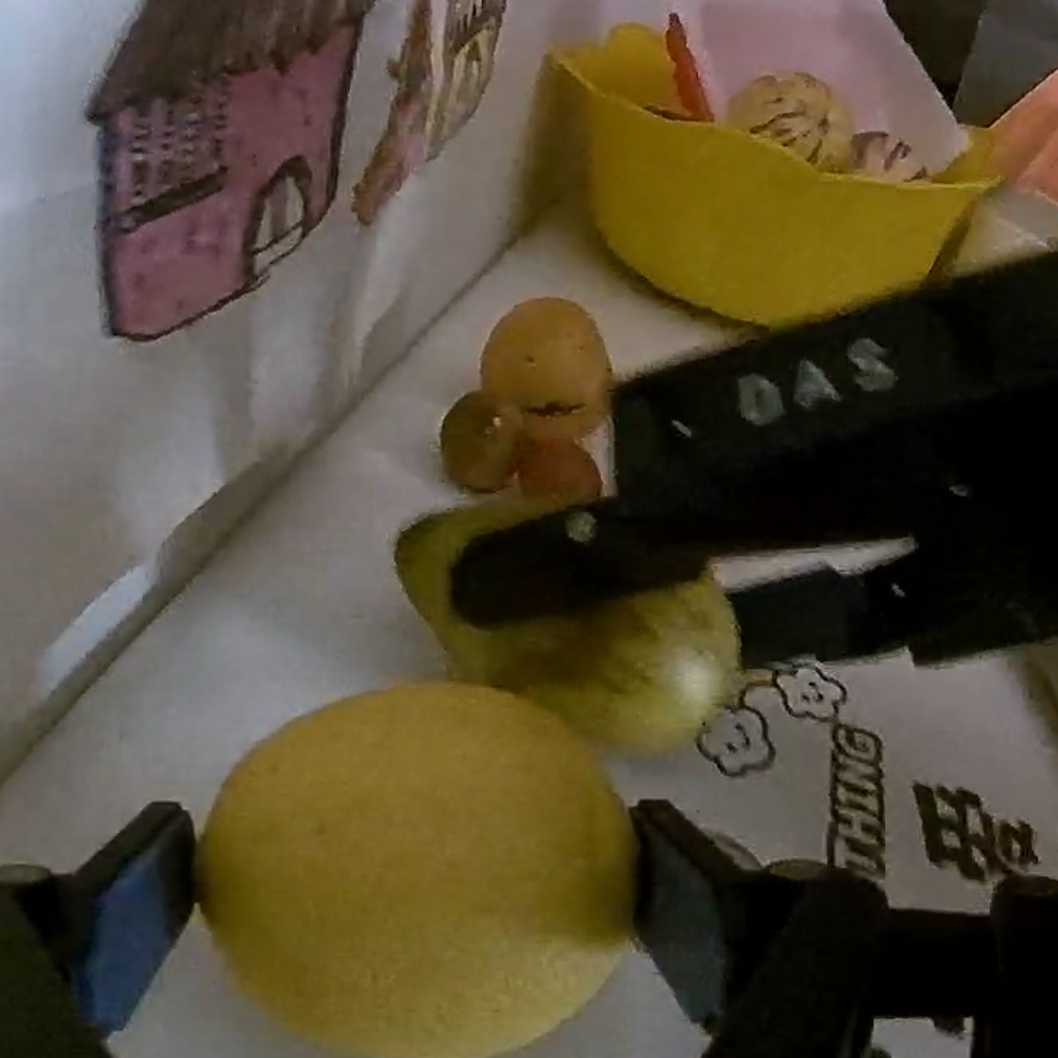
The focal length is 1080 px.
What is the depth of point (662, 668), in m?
0.201
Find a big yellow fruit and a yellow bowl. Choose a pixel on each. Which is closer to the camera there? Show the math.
Big yellow fruit: at (417, 862), depth ≈ 12.0 cm
Yellow bowl: at (716, 214), depth ≈ 41.0 cm
Compare the depths: 12.0 < 41.0
Closer: big yellow fruit
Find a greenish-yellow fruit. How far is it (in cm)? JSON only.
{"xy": [634, 672], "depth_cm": 20.0}
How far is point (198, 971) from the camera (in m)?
0.170
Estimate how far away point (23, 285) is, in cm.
14.2
